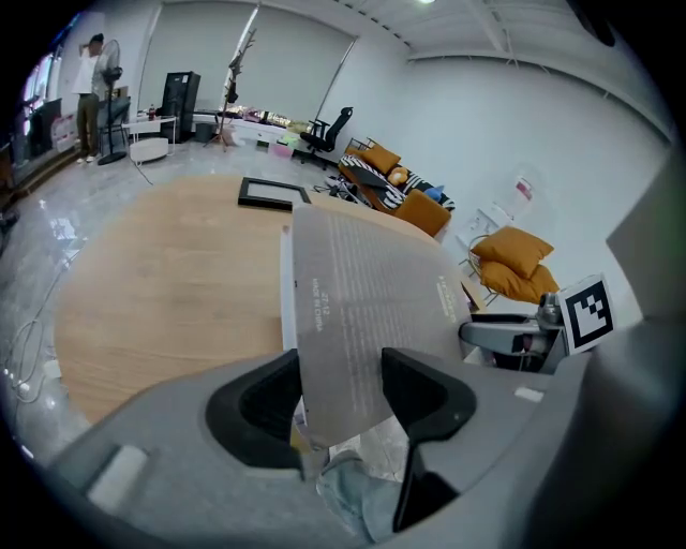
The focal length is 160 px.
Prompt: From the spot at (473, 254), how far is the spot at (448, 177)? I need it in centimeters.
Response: approx 137.0 centimeters

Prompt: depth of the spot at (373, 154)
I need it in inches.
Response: Roughly 98.6 inches from the viewpoint.

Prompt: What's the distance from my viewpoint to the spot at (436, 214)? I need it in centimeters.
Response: Maybe 158.4 centimeters.

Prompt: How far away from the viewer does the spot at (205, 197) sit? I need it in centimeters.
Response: It's about 26.1 centimeters away.

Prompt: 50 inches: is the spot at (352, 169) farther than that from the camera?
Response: Yes.

